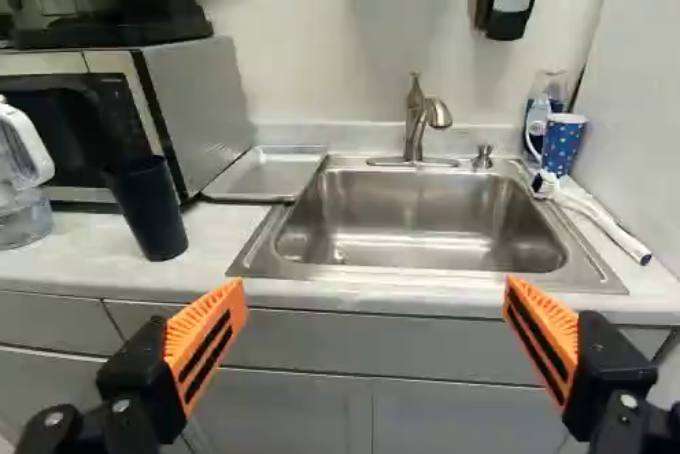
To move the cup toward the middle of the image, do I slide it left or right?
Right
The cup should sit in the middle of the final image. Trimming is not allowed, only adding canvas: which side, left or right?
Left
